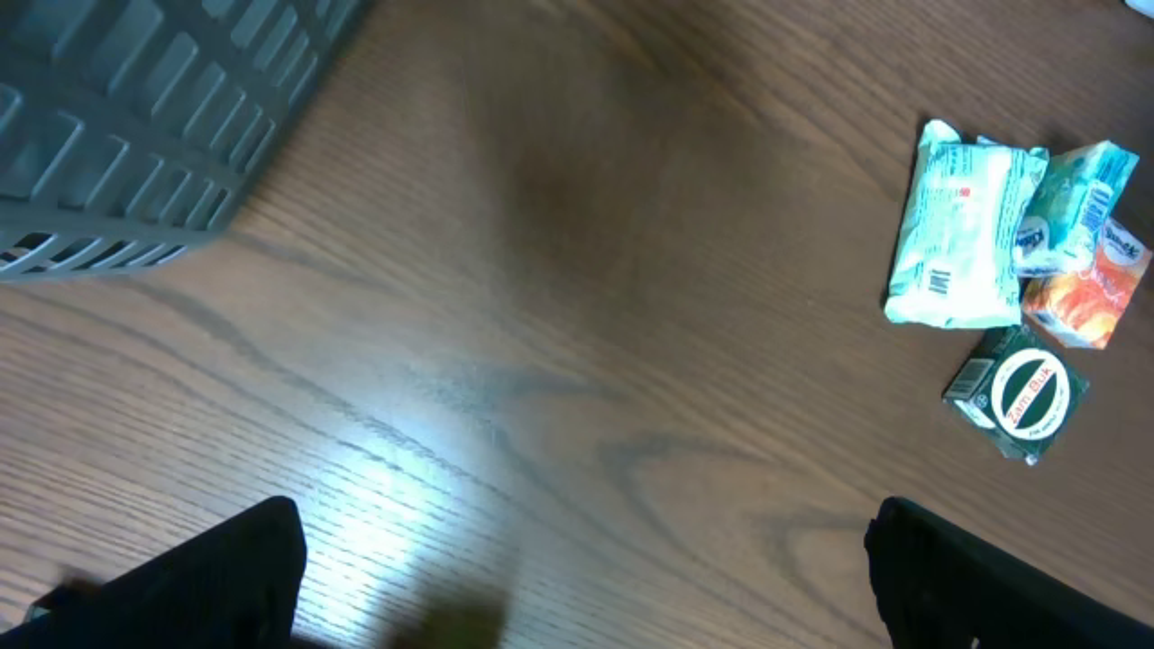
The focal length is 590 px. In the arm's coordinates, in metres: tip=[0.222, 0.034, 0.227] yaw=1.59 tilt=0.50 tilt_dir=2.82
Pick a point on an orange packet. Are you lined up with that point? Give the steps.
Orange packet: at (1091, 309)
Where the gripper would land: (504, 389)
Error right in the image: about 0.354 m
Error up in the image: about 0.049 m
Image right, in the arm's axes = (cos(yaw), sin(yaw)) = (cos(1.59), sin(1.59)) = (-0.019, 1.000)
Image up, in the arm's axes = (-sin(yaw), cos(yaw)) = (-1.000, -0.019)
Move = error right * image right + error up * image up = 0.354 * (-0.019, 1.000) + 0.049 * (-1.000, -0.019) = (-0.056, 0.353) m
Target = tip + move = (0.222, 0.034) + (-0.056, 0.353) = (0.166, 0.387) m
Distance to move = sqrt((-0.056)^2 + 0.353^2) = 0.357 m
Lined up (within 0.02 m)? 0.357 >= 0.02, so no
